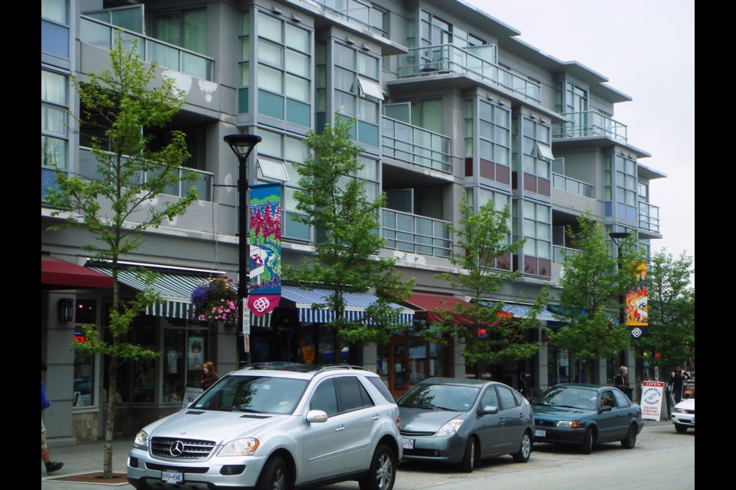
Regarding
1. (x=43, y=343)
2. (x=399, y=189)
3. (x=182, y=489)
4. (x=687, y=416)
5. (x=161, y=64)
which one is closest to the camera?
(x=182, y=489)

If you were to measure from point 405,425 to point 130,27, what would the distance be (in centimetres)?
1230

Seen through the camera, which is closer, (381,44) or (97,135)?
(97,135)

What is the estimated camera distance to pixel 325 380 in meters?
13.1

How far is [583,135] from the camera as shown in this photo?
4462 cm

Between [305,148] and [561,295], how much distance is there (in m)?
12.4

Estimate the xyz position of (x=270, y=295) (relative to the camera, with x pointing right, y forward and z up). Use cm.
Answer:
(-188, 1834, -97)

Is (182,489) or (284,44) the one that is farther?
(284,44)

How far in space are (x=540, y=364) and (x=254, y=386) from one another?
27717mm

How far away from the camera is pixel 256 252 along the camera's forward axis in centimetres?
1856

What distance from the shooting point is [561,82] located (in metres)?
44.4

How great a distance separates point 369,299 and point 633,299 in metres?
12.9

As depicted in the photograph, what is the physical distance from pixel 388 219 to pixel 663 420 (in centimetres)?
1274

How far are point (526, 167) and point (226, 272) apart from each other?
17.6 m

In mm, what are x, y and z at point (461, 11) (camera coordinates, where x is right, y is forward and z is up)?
(3648, 37312, 9143)

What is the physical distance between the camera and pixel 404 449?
16938mm

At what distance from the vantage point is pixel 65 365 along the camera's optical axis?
64.5 ft

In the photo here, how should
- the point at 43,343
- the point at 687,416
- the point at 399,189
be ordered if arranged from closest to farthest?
the point at 43,343 → the point at 687,416 → the point at 399,189

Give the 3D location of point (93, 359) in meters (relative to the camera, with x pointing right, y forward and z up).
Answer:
(-6.12, 21.27, -2.56)

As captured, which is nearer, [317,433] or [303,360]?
[317,433]

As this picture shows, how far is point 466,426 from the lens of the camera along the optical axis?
56.0 feet

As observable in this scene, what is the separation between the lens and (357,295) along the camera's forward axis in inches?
982

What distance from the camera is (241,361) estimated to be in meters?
16.5
